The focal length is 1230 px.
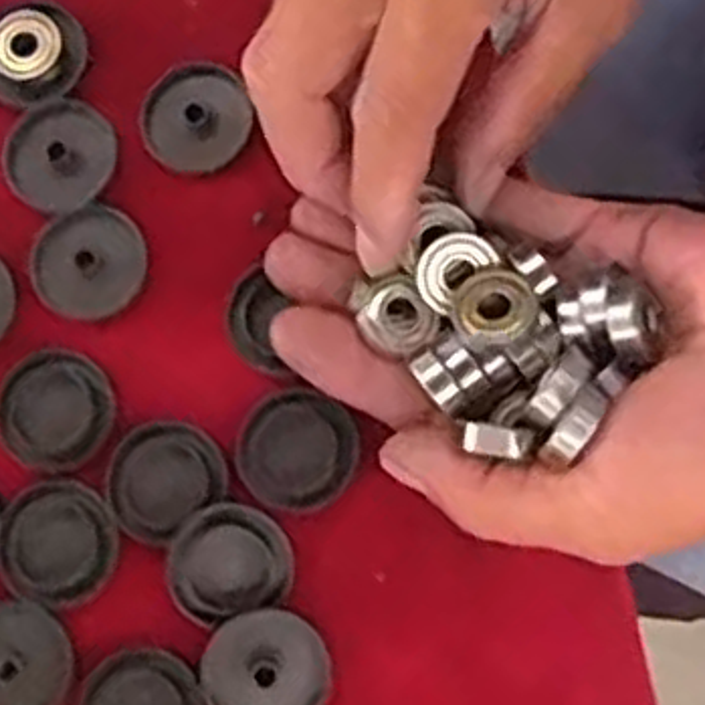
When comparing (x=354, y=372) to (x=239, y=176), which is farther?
(x=239, y=176)

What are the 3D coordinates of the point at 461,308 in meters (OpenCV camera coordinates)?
(0.027, -0.011, 0.309)

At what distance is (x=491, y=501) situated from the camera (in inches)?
11.76

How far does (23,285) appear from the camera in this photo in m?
0.36

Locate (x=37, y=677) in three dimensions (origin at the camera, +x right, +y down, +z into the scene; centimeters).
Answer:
(-8.5, 8.7, 34.7)

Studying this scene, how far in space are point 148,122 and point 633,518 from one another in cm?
18.5

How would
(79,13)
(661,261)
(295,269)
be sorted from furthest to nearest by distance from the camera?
(79,13)
(295,269)
(661,261)

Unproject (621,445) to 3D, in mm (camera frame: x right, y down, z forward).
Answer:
(60, 20, 278)

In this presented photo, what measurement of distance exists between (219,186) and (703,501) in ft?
0.55

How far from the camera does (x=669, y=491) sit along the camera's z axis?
0.896 feet

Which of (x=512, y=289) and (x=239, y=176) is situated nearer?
(x=512, y=289)

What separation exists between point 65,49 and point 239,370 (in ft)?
0.36

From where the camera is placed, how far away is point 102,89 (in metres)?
0.37

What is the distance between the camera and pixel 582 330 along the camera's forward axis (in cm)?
30.3

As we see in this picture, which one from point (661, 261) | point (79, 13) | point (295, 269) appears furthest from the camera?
point (79, 13)

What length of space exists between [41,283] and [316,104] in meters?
0.11

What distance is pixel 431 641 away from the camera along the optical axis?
34.3cm

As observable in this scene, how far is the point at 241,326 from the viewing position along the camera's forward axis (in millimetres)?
352

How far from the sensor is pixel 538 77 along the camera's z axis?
30.1 cm

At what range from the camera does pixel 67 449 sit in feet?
1.16

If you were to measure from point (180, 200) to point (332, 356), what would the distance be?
77mm

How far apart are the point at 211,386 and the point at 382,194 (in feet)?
0.29
